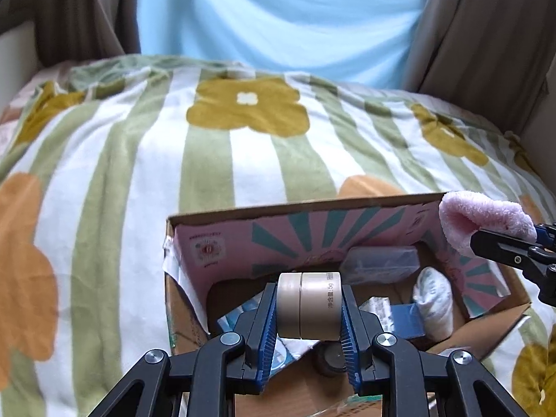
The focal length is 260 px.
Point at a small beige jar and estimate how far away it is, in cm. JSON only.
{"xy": [309, 309], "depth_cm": 10.3}
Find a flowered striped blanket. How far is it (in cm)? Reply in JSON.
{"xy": [114, 172], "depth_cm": 25.1}
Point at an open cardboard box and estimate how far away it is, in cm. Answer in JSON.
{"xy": [209, 226], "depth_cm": 18.2}
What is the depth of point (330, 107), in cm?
54.3
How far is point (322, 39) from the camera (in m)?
0.772
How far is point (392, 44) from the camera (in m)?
0.809
